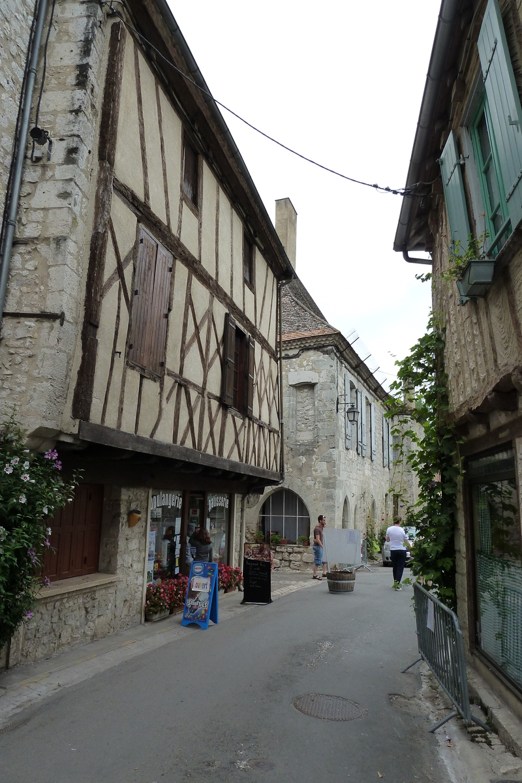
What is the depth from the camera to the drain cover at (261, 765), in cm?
341.8
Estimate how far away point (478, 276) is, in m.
3.684
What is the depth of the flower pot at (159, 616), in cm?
744.9
